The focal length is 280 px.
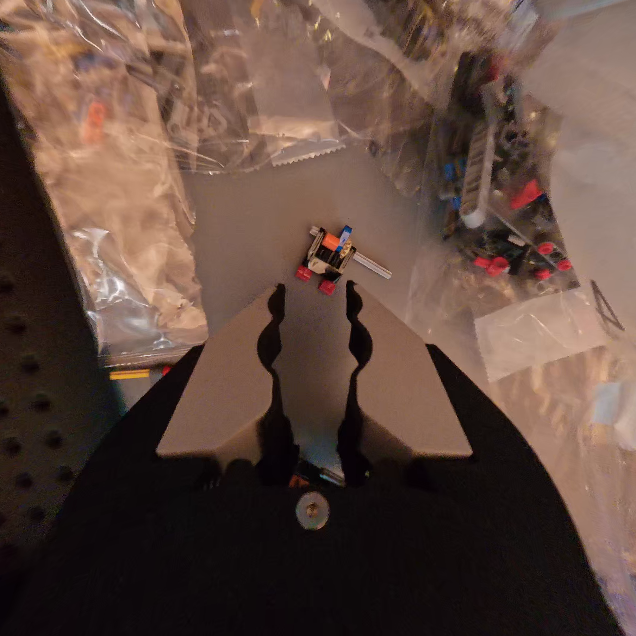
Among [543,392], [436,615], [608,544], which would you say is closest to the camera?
[436,615]

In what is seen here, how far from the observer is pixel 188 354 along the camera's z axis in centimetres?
8.8

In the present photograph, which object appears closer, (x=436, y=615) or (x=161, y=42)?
(x=436, y=615)

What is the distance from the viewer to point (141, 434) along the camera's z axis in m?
0.065

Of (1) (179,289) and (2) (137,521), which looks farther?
(1) (179,289)

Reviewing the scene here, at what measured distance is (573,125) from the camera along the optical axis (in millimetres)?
85

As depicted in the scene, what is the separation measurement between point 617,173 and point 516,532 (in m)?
0.097

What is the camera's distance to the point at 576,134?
0.282 feet

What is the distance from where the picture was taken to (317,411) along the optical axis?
0.184m

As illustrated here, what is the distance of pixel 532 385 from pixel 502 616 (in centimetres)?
18.3

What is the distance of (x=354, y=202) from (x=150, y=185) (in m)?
0.112

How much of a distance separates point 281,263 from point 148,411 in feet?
0.379

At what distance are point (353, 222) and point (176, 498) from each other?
6.02 inches

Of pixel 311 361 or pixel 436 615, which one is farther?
pixel 311 361

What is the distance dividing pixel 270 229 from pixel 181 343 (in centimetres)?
8.8

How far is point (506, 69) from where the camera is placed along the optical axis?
0.115 metres

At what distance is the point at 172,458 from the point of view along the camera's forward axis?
2.42 inches

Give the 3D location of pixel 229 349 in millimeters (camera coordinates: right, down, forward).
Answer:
(-28, 10, 90)

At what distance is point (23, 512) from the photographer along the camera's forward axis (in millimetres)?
164

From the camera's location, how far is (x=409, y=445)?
0.065 meters

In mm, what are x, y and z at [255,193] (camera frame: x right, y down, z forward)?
(-37, -73, 163)

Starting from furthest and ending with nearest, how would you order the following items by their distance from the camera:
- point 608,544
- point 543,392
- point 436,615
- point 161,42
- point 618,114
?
point 608,544
point 543,392
point 161,42
point 618,114
point 436,615

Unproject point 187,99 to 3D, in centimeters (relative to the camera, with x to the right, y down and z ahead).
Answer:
(-6.8, -11.4, 14.5)
